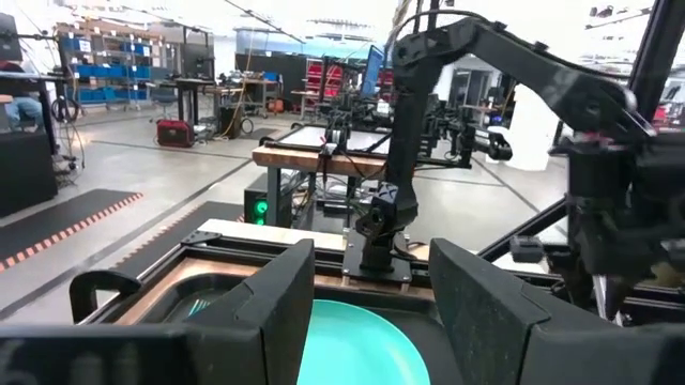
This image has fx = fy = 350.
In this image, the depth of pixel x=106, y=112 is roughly 19 feet.
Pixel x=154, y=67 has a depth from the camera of 18 feet.
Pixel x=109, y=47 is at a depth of 17 feet.
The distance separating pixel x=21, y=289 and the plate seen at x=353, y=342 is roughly 7 feet.
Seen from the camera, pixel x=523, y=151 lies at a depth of 17 feet.
